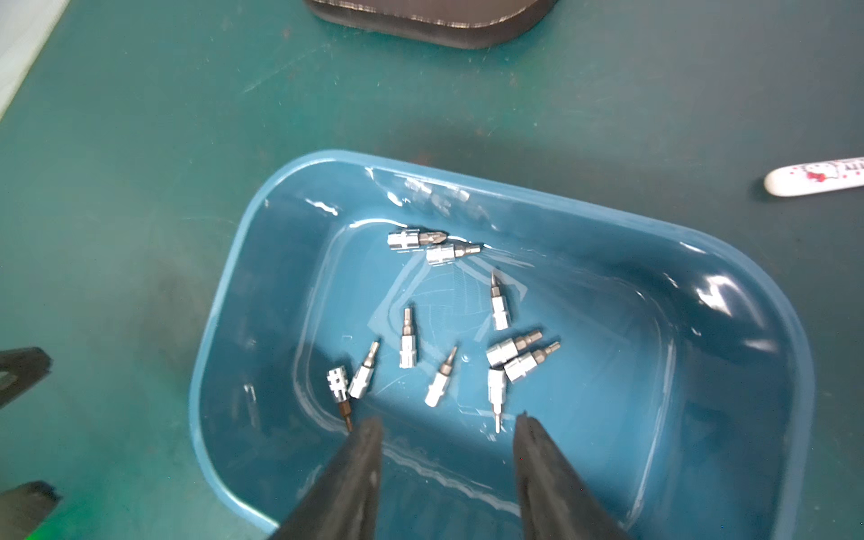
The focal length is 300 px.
the storage box at (252, 280) camera depth (centimeters): 16.8
alignment offset from the tool axis to the storage box at (252, 280) (centimeters; positive means right and up): -10.8, +0.6
